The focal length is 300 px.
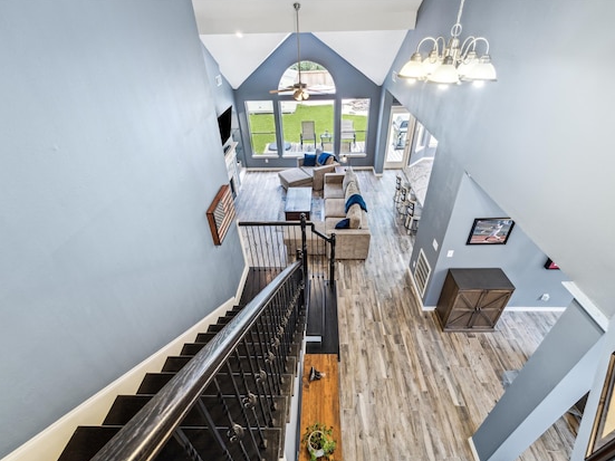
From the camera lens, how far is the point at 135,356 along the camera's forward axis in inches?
91.4

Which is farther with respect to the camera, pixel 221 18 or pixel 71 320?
pixel 221 18

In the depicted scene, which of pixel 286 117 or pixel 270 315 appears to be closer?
pixel 270 315

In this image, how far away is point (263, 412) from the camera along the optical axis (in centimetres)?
151

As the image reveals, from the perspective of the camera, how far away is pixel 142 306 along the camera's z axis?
92.7 inches

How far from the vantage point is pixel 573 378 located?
2.27 meters

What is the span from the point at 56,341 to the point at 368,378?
3733mm

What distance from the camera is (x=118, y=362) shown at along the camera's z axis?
215 cm

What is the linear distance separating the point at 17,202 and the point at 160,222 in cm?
113

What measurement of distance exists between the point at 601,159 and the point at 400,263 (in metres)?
4.55

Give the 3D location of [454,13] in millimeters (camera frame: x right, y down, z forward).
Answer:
(1870, -2737, 3735)

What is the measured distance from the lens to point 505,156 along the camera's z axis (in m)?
2.84

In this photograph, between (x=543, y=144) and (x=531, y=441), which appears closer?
(x=543, y=144)

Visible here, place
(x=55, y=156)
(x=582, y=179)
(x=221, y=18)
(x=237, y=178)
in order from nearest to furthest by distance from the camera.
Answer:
(x=55, y=156) → (x=582, y=179) → (x=221, y=18) → (x=237, y=178)

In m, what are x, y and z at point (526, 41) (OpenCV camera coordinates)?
(1.88, -1.62, 2.52)

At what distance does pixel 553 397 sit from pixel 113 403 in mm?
3428

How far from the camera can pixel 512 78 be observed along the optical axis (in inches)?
106

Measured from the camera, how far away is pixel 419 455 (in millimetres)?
3442

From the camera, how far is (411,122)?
8.52m

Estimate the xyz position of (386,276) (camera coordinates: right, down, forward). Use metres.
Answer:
(1.62, 0.94, 5.98)

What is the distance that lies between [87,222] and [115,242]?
26 cm

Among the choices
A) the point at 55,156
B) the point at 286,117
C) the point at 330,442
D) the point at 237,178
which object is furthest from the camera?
the point at 286,117

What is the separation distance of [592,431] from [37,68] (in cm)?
324
